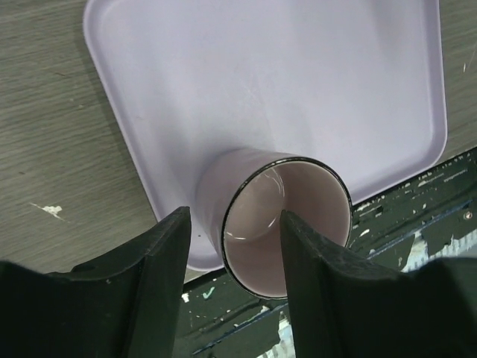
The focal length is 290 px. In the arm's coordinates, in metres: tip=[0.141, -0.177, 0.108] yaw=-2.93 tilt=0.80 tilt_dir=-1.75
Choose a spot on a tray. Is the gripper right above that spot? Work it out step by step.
Tray: pixel (335, 82)
Where the gripper would land: (224, 206)
Error right in the picture ≈ 0.129 m
Error up in the picture ≈ 0.087 m
Picture right, in the arm's axes = (cos(yaw), sin(yaw)) = (cos(-2.93), sin(-2.93)) = (-0.978, -0.210)
Picture up, in the arm's axes = (-sin(yaw), cos(yaw)) = (0.210, -0.978)
Move = error right × picture right + error up × picture up = 0.129 × (-0.978, -0.210) + 0.087 × (0.210, -0.978) = (-0.108, -0.112) m
New position = tip + move = (0.141, -0.177) + (-0.108, -0.112) = (0.033, -0.289) m
Length of the move = √((-0.108)² + (-0.112)²) = 0.156 m
Lined up (within 0.02 m)? 0.156 ≥ 0.02, so no
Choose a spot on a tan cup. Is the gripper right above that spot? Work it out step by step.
Tan cup: pixel (277, 186)
Where the gripper would land: (224, 206)
Error right in the picture ≈ 0.071 m
Error up in the picture ≈ -0.004 m
Picture right, in the arm's axes = (cos(yaw), sin(yaw)) = (cos(-2.93), sin(-2.93)) = (-0.978, -0.210)
Picture up, in the arm's axes = (-sin(yaw), cos(yaw)) = (0.210, -0.978)
Move = error right × picture right + error up × picture up = 0.071 × (-0.978, -0.210) + (-0.004) × (0.210, -0.978) = (-0.070, -0.011) m
New position = tip + move = (0.141, -0.177) + (-0.070, -0.011) = (0.071, -0.188) m
Length of the move = √((-0.070)² + (-0.011)²) = 0.071 m
Lined up (within 0.02 m)? 0.071 ≥ 0.02, so no
